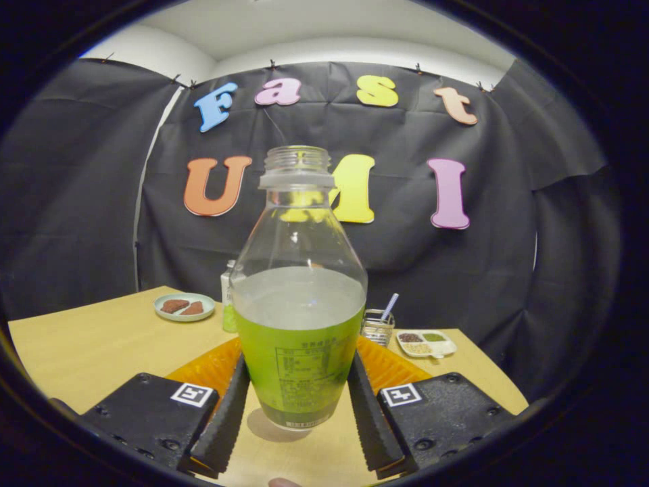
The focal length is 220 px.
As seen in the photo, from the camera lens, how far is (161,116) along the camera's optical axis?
0.760 metres

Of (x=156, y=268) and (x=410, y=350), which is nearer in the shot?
(x=410, y=350)

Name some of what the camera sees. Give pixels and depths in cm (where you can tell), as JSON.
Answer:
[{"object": "uncapped juice bottle", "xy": [299, 324], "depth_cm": 8.0}, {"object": "tabletop", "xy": [92, 345]}, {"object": "cup", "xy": [378, 328], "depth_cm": 45.0}]

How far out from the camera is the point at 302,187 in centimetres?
9.3

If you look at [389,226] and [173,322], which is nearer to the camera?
[173,322]

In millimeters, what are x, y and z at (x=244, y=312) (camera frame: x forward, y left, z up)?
(85, 34, -35)

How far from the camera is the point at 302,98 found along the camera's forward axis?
0.757 metres

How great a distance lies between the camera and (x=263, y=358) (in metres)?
0.085

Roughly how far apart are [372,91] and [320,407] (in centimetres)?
111.9

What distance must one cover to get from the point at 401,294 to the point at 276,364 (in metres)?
0.676

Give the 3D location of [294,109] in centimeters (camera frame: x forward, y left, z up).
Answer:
(75.7, 10.9, 65.8)

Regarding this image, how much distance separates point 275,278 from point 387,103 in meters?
0.994

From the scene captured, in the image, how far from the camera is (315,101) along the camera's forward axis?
0.750 m

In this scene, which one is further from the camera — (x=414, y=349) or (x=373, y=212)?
(x=373, y=212)

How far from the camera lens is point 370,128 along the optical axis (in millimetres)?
727

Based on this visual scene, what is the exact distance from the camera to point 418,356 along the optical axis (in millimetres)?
408

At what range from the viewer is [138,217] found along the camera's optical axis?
77.4 cm

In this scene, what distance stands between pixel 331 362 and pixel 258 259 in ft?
0.213
